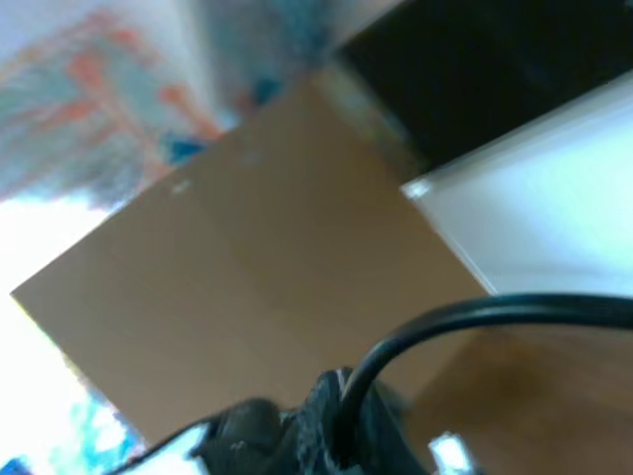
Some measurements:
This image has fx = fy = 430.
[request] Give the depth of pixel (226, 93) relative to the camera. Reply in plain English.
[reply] 2.016 meters, roughly.
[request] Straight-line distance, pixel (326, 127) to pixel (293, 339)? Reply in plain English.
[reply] Approximately 0.488 meters.
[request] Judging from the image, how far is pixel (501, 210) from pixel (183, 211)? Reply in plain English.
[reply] Somewhere around 0.631 meters.
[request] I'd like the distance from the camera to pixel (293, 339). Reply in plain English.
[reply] Depth: 0.941 meters.
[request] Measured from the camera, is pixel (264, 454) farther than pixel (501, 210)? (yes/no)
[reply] No.
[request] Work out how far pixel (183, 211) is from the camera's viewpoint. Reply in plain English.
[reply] Approximately 0.905 meters.
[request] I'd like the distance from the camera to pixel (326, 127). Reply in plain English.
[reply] I'd say 0.997 meters.
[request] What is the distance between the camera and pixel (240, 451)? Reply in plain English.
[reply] Maybe 0.342 meters.
